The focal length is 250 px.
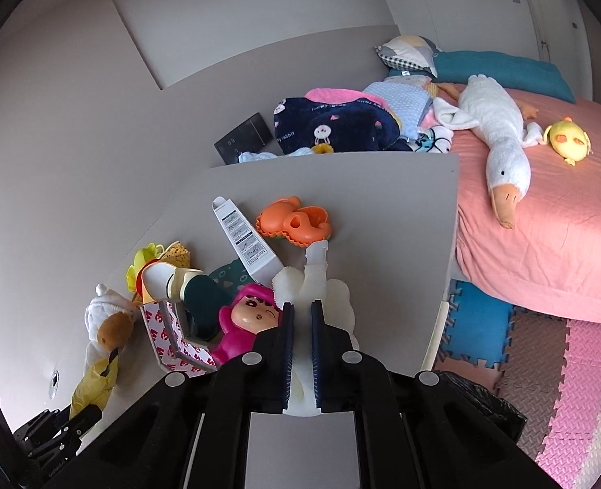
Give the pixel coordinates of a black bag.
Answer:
[483, 404]

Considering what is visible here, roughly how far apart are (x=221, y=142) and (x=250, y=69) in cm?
24.0

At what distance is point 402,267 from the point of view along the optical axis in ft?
0.564

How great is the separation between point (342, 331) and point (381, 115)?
49.6 centimetres

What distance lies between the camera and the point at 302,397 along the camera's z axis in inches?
3.90

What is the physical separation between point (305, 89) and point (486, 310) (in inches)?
41.01

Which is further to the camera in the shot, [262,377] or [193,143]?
[193,143]

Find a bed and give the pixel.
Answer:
(545, 239)

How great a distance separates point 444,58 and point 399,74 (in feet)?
1.187

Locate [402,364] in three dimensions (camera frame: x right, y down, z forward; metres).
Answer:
(0.060, 0.071, 0.127)

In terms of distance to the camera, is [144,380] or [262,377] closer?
[262,377]

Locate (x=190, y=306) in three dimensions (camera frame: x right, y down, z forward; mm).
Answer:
(-86, 48, 176)

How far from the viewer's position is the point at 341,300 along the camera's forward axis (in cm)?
13.8

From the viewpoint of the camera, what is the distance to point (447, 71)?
108.9 cm

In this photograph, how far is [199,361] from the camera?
0.525 feet

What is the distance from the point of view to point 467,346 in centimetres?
68.4

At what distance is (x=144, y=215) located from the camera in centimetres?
42.3

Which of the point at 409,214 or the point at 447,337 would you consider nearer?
the point at 409,214

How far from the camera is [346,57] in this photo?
0.910 m
